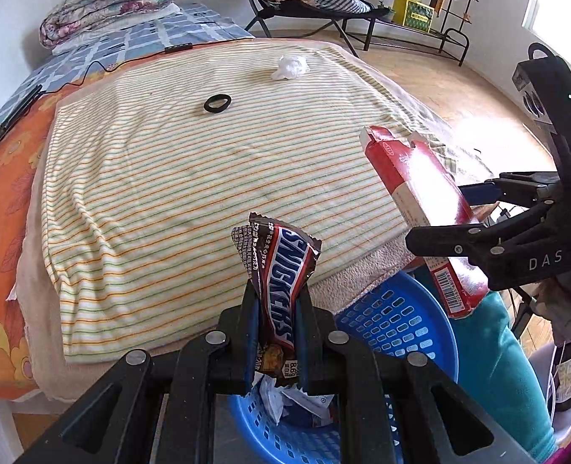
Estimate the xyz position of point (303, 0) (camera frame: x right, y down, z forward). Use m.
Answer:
(0.099, -1.086, 0.856)

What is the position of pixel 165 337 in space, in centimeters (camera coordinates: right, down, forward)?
(-8.4, 7.5, 15.9)

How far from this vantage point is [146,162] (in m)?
0.240

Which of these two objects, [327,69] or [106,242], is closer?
[106,242]

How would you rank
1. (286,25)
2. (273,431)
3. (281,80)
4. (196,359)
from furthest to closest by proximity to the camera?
(286,25) > (281,80) > (273,431) > (196,359)

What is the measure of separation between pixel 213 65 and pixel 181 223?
318mm

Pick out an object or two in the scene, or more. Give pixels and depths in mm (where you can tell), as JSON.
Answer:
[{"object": "bed", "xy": [198, 158], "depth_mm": 248}, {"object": "black ring", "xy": [216, 104]}, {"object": "blue basket", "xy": [396, 327], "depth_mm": 316}, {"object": "crumpled white tissue", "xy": [290, 67], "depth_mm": 342}]

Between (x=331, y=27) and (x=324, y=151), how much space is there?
196.7 cm

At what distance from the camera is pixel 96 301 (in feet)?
0.529

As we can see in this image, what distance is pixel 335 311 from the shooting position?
0.196m

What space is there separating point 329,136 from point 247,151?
101mm

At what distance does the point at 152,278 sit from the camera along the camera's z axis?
0.182m

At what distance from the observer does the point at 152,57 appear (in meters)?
0.426

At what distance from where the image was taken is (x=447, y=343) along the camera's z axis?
232 mm

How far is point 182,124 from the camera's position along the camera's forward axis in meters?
0.274

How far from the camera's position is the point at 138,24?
29.88 inches

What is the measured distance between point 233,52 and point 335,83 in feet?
0.683

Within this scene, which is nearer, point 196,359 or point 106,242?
point 196,359
